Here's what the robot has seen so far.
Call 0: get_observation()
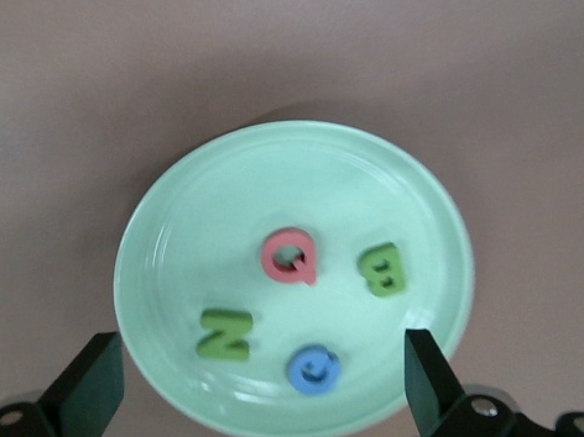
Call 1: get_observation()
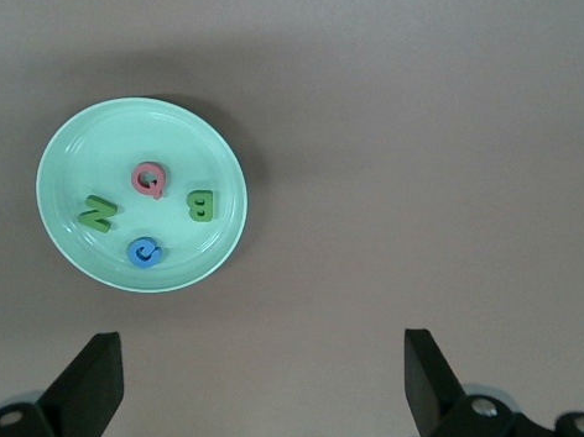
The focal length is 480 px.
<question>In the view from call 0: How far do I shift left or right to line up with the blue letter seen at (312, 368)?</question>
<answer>right by 2.3 cm</answer>
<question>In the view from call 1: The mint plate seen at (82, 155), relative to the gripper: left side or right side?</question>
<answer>left</answer>
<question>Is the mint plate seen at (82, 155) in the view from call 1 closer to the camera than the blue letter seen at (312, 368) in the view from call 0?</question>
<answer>no</answer>
